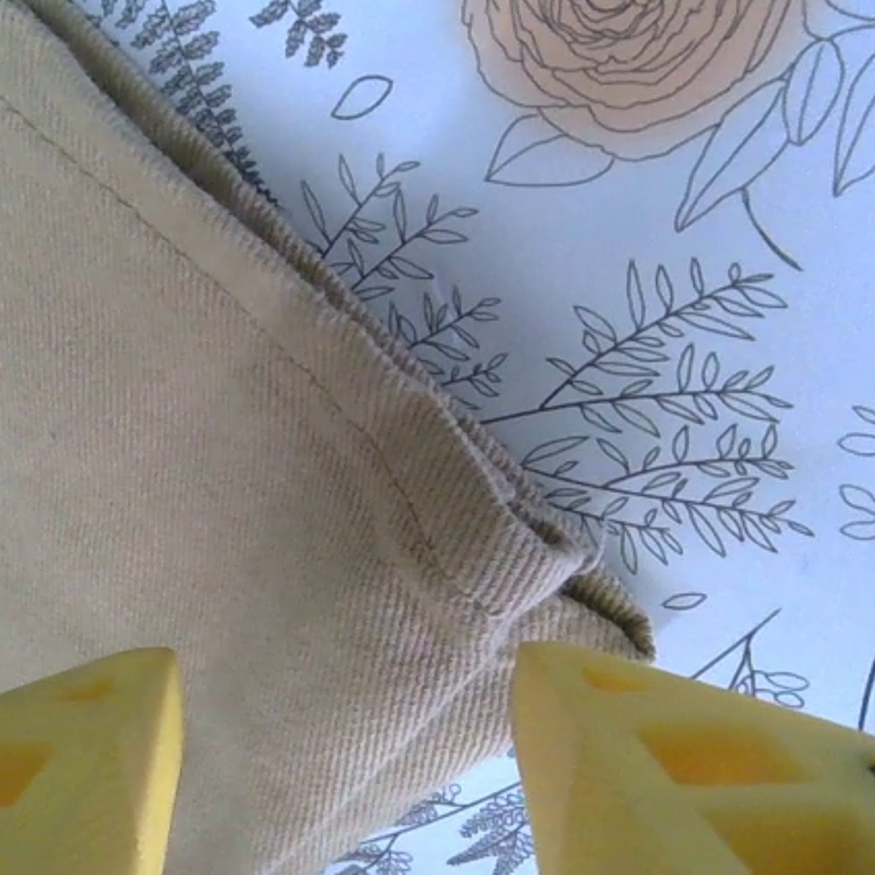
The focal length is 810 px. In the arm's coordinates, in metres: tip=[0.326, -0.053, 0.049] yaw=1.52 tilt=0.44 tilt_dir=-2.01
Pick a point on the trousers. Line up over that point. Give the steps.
Trousers: at (46, 358)
Going straight down, the gripper lands at: (407, 595)
Offset right in the picture ≈ -0.071 m
Offset up in the picture ≈ 0.024 m
Picture right, in the arm's axes = (cos(yaw), sin(yaw)) = (cos(1.52), sin(1.52)) = (0.051, 0.999)
Picture up, in the arm's axes = (-sin(yaw), cos(yaw)) = (-0.999, 0.051)
Move = offset right × picture right + offset up × picture up = -0.071 × (0.051, 0.999) + 0.024 × (-0.999, 0.051) = (-0.028, -0.070) m
Target = tip + move = (0.326, -0.053) + (-0.028, -0.070) = (0.298, -0.123) m
Length of the move = √((-0.028)² + (-0.070)²) = 0.075 m
Lined up already (within 0.02 m)? 0.075 ≥ 0.02, so no
